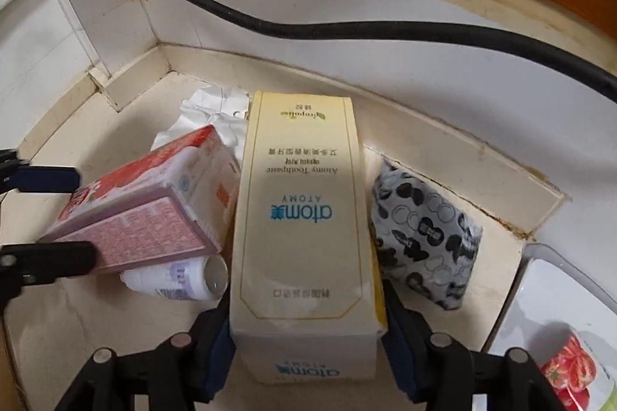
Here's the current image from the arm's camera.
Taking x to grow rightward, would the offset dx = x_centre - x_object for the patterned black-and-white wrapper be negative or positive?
negative
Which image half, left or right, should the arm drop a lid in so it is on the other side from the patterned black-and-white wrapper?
left
